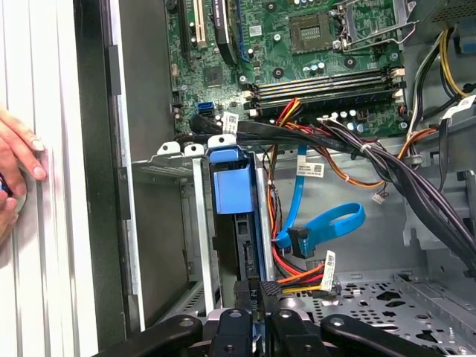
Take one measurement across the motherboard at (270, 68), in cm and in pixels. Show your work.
Physical size ≈ 24.0 cm
Edge pixels: (171, 68), (401, 68)
Size in pixels = 401 − 171 = 230 px
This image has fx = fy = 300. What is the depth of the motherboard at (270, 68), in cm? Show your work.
Depth = focal length × physical size ÷ size in pixels = 300 × 24.0 ÷ 230 = 31.3 cm
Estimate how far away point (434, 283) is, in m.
0.279
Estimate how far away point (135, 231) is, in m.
0.176
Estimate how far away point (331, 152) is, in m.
0.318
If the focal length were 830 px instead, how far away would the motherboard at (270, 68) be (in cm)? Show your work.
Depth = focal length × physical size ÷ size in pixels = 830 × 24.0 ÷ 230 = 86.6 cm
